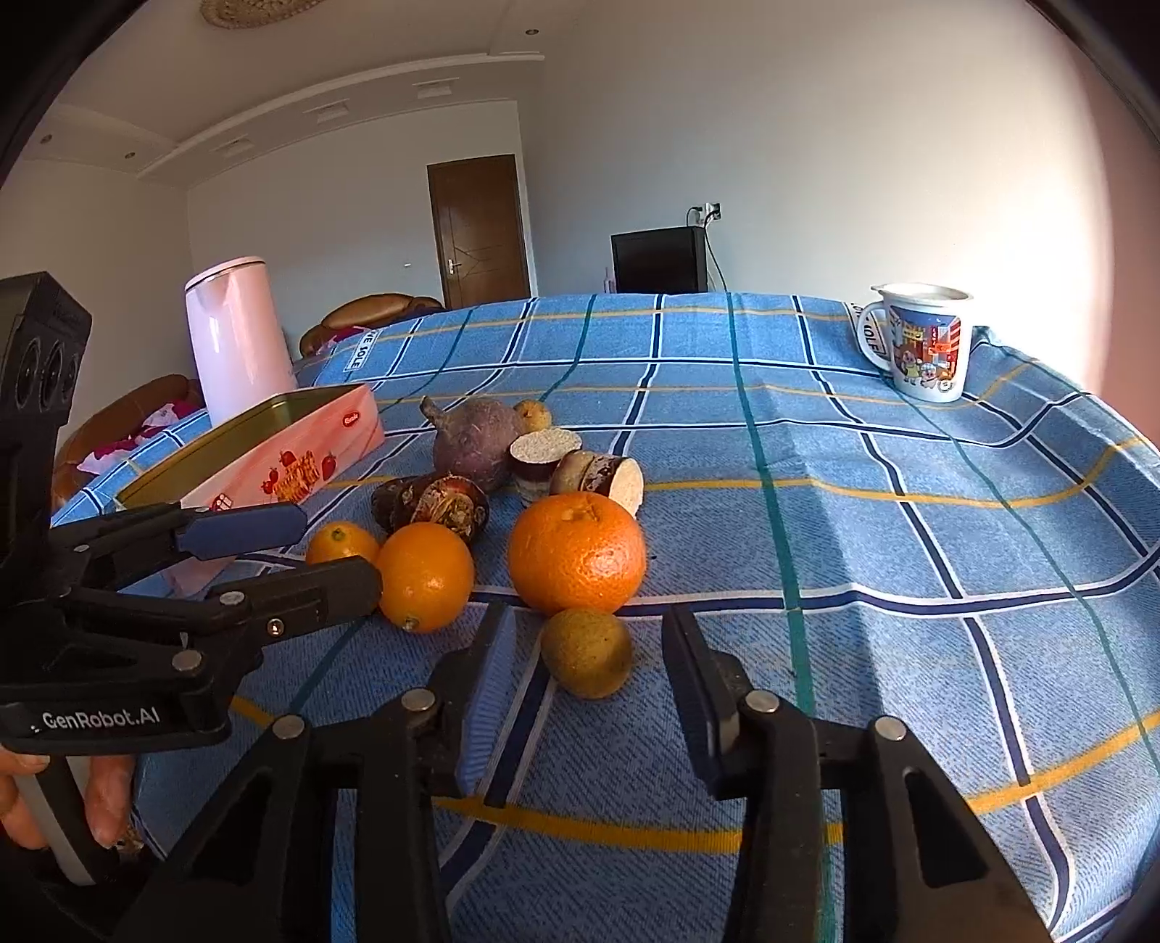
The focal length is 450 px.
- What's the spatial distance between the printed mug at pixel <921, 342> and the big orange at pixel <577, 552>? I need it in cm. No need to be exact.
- About 35 cm apart.
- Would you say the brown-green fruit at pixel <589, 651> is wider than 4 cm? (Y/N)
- N
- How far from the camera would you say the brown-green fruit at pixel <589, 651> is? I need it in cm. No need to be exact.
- That's 11 cm.
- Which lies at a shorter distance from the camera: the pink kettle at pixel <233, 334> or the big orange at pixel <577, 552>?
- It's the big orange.
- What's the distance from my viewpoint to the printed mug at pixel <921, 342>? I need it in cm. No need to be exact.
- Depth: 28 cm.
